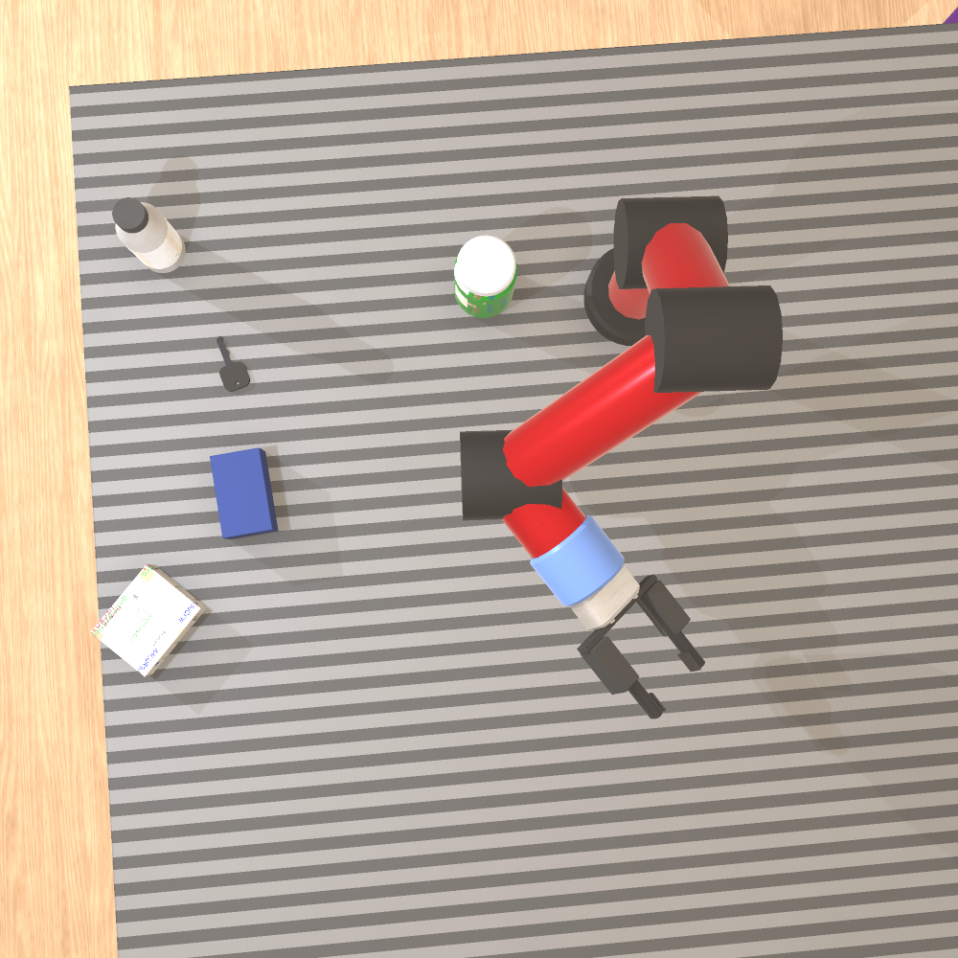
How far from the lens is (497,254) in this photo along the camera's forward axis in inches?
39.76

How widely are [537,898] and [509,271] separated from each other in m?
0.616

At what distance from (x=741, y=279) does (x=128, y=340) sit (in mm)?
639

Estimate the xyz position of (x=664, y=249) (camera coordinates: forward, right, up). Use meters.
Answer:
(0.853, 0.149, 0.184)

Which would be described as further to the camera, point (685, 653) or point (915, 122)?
point (915, 122)

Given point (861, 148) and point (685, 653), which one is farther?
point (861, 148)

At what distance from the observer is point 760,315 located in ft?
2.454

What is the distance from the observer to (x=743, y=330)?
74.7cm

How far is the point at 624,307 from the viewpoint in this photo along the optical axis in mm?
1050

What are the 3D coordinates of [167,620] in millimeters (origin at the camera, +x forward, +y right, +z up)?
(1041, -306, -139)

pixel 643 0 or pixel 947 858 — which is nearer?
pixel 947 858

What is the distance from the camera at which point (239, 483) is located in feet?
3.431

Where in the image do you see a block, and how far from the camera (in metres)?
[243,493], 1.045 metres

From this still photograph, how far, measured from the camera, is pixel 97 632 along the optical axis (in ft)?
3.407

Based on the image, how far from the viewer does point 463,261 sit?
1.009 meters

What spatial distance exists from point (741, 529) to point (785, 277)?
0.884ft

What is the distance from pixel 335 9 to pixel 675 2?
0.592 meters

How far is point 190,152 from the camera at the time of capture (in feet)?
3.644

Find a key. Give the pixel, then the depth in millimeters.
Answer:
(232, 370), 1089 millimeters
